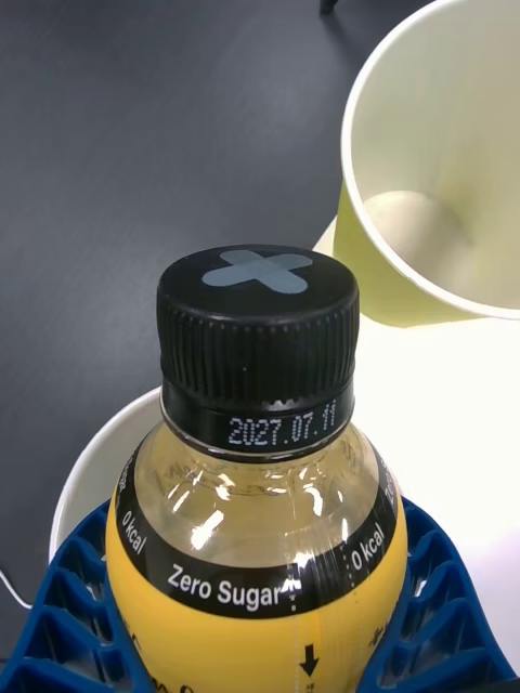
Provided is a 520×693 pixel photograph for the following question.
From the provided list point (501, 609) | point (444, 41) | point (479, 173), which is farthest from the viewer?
point (501, 609)

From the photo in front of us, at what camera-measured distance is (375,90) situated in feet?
0.904

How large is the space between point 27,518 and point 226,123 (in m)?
1.291

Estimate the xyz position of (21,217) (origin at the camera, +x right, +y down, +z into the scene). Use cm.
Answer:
(-72.0, -40.0, 128.3)

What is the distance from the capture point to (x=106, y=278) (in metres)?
1.255

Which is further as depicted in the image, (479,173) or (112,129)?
(112,129)

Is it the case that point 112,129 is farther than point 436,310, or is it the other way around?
point 112,129

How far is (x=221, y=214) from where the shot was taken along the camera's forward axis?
1.261 m

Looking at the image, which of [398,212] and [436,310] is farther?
[398,212]

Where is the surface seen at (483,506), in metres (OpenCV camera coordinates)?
(0.241, 0.169, 0.453)

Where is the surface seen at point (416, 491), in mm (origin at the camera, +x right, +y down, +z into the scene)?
(170, 153, 456)

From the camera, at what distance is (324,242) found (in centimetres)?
48.3

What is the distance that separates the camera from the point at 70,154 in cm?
129.7

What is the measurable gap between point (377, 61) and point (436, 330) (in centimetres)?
29.1

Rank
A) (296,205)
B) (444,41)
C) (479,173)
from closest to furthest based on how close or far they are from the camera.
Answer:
(444,41), (479,173), (296,205)

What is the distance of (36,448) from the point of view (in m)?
1.210

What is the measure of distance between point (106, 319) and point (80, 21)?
966 millimetres

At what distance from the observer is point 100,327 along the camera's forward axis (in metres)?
1.241

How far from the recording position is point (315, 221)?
1252 millimetres

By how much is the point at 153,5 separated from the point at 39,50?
0.386 meters

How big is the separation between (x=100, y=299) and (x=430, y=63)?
1121 millimetres

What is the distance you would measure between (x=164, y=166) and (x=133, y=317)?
0.470 meters

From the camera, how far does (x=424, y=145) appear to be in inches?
15.77
